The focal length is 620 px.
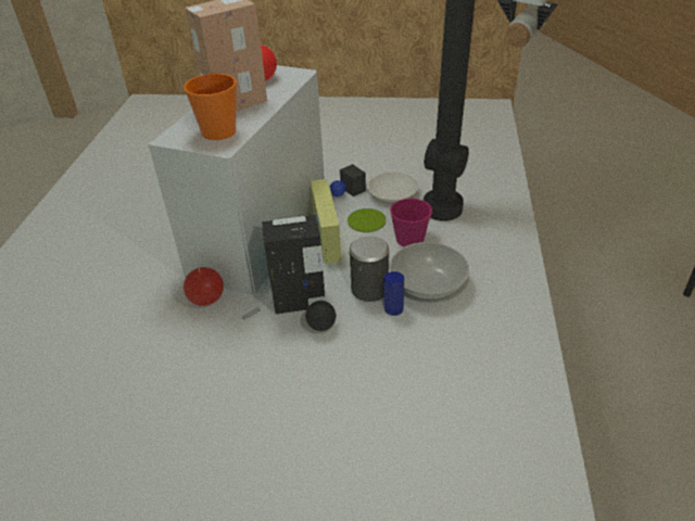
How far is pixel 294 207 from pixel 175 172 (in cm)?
30.1

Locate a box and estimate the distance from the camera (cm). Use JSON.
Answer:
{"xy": [294, 263], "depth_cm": 110.4}

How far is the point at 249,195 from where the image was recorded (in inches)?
43.81

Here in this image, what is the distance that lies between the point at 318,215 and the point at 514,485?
62.7 centimetres

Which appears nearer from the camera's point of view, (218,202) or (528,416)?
(528,416)

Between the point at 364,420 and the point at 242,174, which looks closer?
the point at 364,420

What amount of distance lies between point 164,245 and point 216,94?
1.504 feet

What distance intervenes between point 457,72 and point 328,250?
1.403 feet

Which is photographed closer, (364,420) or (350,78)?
(364,420)

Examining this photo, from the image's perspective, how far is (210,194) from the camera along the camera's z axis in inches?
42.92

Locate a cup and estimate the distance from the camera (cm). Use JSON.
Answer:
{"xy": [409, 213], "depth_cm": 133.6}

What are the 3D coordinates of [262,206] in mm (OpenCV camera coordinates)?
(-161, -101, 1171)

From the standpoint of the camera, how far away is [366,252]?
3.724 ft

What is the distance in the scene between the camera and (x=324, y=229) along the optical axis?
1.230m

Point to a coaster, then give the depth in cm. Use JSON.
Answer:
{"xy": [366, 220], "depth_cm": 138.8}

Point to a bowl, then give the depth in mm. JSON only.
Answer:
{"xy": [392, 186], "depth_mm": 1492}

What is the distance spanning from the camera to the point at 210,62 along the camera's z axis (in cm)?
107.6

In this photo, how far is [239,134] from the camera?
3.563 ft

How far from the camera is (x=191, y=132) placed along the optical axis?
109.6 cm

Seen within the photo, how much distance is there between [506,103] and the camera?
181.0 centimetres

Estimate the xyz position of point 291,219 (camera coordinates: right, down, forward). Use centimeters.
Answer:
(-10.0, -7.3, 111.2)
